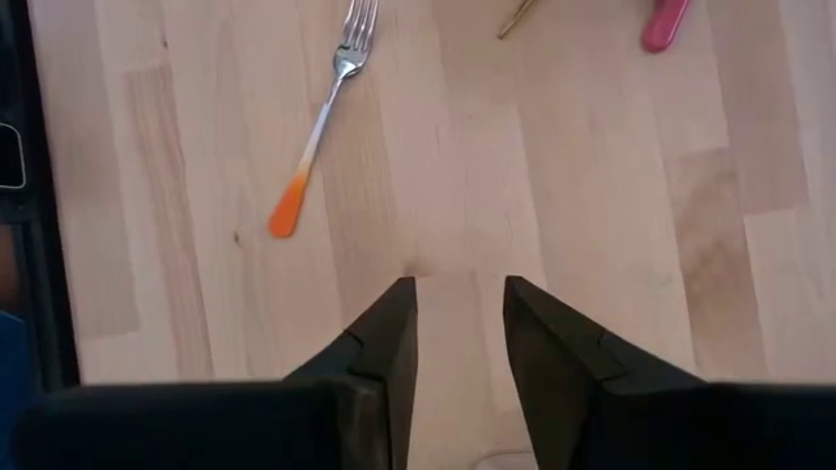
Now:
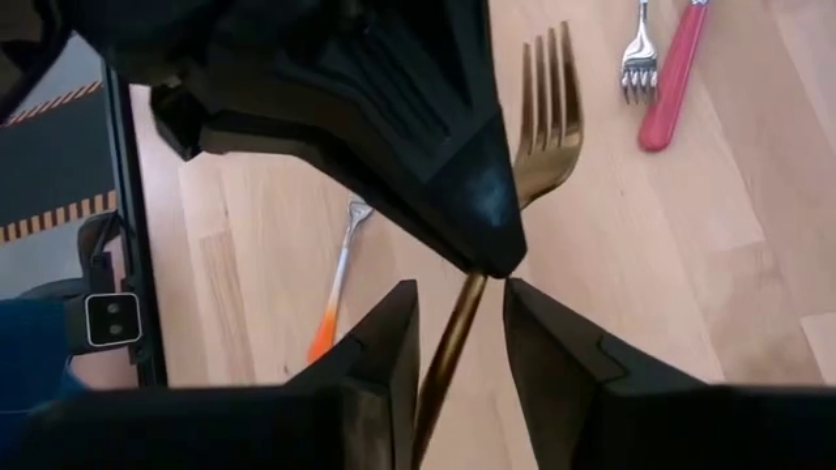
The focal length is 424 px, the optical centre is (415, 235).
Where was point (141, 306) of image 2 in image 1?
[24, 143]
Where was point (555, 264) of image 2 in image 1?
[550, 148]
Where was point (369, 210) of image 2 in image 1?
[358, 65]
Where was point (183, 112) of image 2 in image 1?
moved
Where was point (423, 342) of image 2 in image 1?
[407, 217]
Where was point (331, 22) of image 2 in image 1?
moved
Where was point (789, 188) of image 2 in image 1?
[753, 104]
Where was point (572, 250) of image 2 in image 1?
[568, 136]
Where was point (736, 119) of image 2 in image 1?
[723, 34]
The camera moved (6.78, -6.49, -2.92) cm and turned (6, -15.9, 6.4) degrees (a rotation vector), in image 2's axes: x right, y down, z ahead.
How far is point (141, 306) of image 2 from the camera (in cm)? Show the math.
Match in image 1: (24, 143)
Lens distortion: small
Corrected for the turn = (24, 143) rotated by (-6, 15.9, -6.4) degrees = (200, 231)
Shift in y = 231 - 306 = -75 px
Pixels from centre = 231 - 235 = -4 px
Depth = (focal length · move down - pixels from centre · move ahead) / shift = (424 · (-6.49) - (-4) · (-2.92)) / (-75) = (-2751.76 - 11.68) / (-75) = -2763.44 / (-75) = 36.8 cm
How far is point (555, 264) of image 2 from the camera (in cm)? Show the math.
Match in image 1: (550, 148)
Lens distortion: small
Corrected for the turn = (550, 148) rotated by (-6, 15.9, -6.4) degrees = (682, 162)
Shift in x = 682 - 555 = 127 px
Pixels from centre = 682 - 415 = 267 px
Depth = (focal length · move right - pixels from centre · move ahead) / shift = (424 · 6.78 - 267 · (-2.92)) / 127 = (2874.72 - (-779.64)) / 127 = 3654.36 / 127 = 28.8 cm
